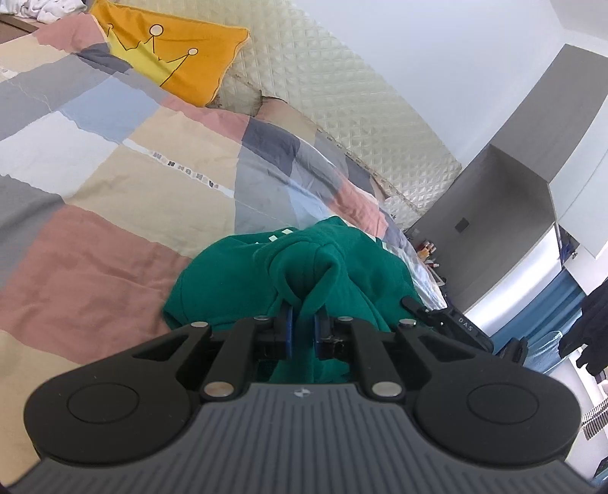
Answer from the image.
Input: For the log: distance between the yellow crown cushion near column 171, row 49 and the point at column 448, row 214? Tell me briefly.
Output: 1.550 m or so.
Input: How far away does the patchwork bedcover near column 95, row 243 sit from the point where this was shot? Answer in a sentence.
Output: The camera is 0.232 m from the patchwork bedcover near column 95, row 243.
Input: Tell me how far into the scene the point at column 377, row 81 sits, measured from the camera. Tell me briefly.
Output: Roughly 1.018 m.
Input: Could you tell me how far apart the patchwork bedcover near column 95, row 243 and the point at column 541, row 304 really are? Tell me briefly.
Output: Around 2.351 m.
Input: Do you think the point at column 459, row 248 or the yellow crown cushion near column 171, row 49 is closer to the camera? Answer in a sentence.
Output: That's the yellow crown cushion near column 171, row 49.
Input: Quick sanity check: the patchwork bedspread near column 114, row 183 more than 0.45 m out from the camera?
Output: No.
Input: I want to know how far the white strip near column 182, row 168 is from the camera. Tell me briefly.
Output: Maybe 0.459 m.
